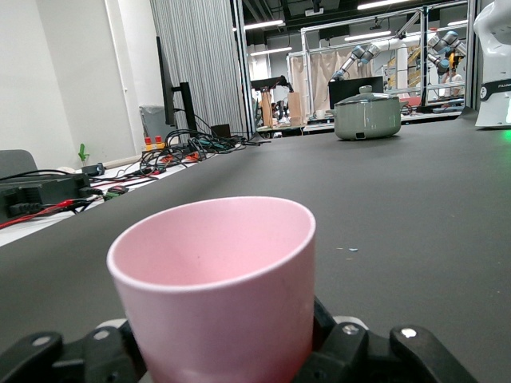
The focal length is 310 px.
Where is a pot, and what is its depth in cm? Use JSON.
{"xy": [368, 115], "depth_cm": 108.9}
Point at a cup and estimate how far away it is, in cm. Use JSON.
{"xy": [213, 274], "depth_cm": 13.4}
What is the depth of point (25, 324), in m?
0.213
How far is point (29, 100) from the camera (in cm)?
237.6
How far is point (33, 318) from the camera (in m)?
0.218
